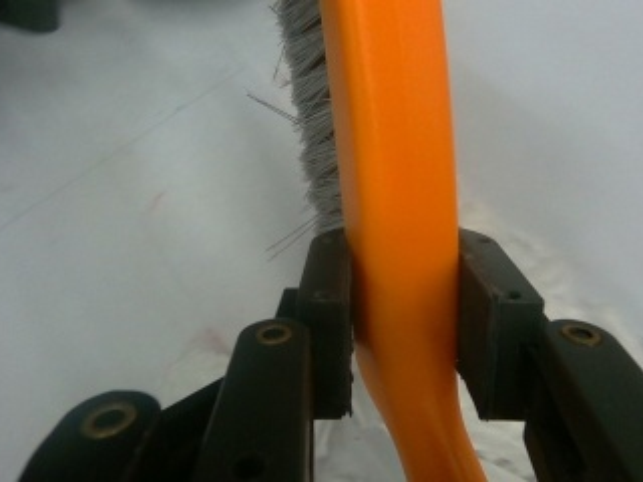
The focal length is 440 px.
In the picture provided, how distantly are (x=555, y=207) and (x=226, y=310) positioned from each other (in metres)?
0.16

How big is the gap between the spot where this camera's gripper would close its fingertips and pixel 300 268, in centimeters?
9.7

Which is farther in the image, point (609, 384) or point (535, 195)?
point (535, 195)

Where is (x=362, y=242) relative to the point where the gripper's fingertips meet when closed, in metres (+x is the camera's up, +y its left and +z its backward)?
(0.006, 0.011, 0.023)

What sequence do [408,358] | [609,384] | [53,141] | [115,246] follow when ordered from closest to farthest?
[609,384], [408,358], [115,246], [53,141]

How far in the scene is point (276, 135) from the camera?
9.07 inches

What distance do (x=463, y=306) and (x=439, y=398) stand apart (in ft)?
0.07

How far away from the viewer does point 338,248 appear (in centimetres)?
9.7

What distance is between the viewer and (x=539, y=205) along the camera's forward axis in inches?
7.69

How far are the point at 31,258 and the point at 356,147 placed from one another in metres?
0.21

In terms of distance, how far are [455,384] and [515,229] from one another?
0.12m

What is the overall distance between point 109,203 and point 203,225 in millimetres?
53

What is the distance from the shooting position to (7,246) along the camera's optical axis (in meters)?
0.23

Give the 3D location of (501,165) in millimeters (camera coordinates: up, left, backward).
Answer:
(37, -88, -205)

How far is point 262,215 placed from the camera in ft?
0.71

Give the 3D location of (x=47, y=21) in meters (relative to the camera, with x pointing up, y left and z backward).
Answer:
(0.094, 0.116, -0.197)

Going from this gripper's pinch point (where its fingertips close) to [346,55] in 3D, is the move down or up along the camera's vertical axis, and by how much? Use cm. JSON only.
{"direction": "up", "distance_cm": 4.1}

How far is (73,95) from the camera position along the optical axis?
10.13 inches

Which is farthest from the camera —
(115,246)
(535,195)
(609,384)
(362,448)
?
(115,246)

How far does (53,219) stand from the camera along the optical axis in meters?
0.23

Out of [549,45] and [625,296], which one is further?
[549,45]

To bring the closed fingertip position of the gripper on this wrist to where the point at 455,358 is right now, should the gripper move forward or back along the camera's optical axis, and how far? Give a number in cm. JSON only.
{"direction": "back", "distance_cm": 2.1}

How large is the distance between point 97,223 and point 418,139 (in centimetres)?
19.6

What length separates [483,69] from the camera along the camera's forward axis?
0.737ft

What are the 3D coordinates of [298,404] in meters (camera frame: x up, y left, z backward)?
(-0.021, 0.003, -0.057)

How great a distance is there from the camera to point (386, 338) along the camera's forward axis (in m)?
0.09

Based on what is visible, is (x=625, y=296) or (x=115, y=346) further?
(x=115, y=346)
